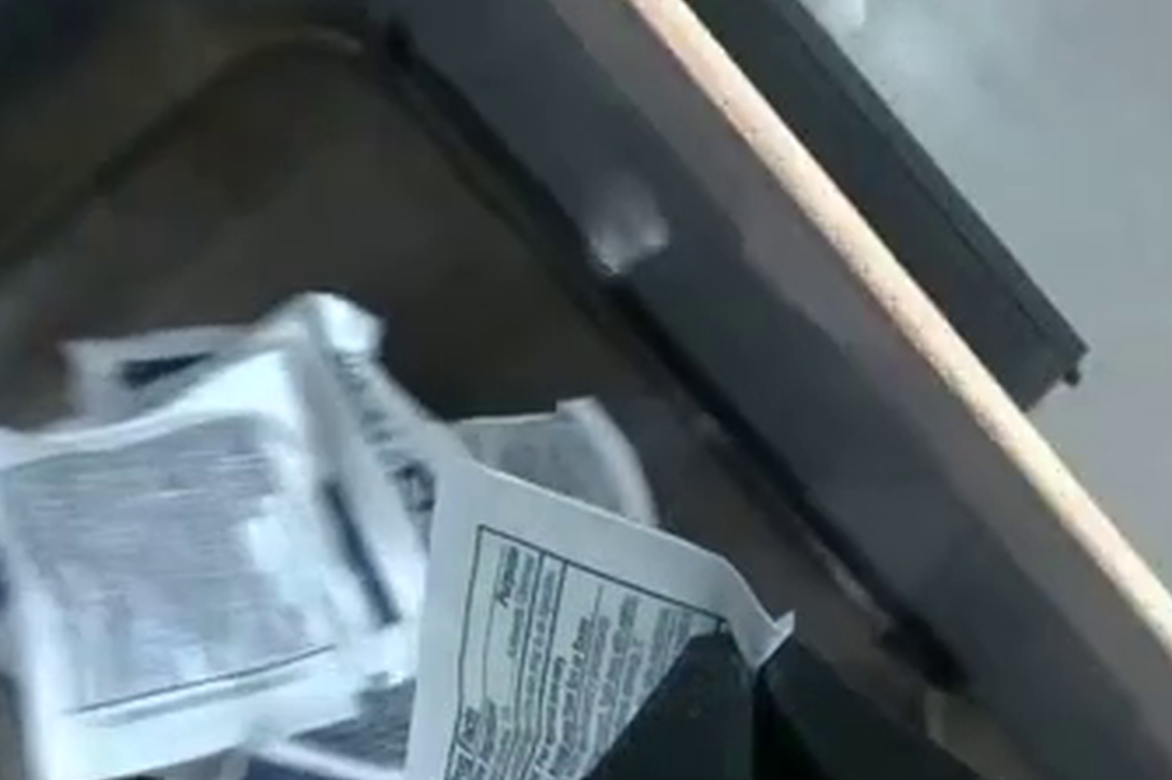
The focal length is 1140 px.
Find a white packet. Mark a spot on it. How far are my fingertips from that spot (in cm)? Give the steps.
Where the fingertips would meet: at (771, 707), depth ≈ 10.9 cm
White packet: at (183, 603), depth ≈ 14.2 cm
Ahead = object depth − fingertip depth = 14.2 − 10.9 = 3.3 cm
Right of the fingertips ≈ -7.0 cm
Down from the fingertips ≈ -0.7 cm
Straight-line distance = √(ahead² + right² + down²) = √(3.3² + (-7.0)² + (-0.7)²) = 7.8 cm
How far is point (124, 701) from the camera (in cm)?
14.4
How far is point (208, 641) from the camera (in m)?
0.143
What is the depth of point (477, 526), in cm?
14.5
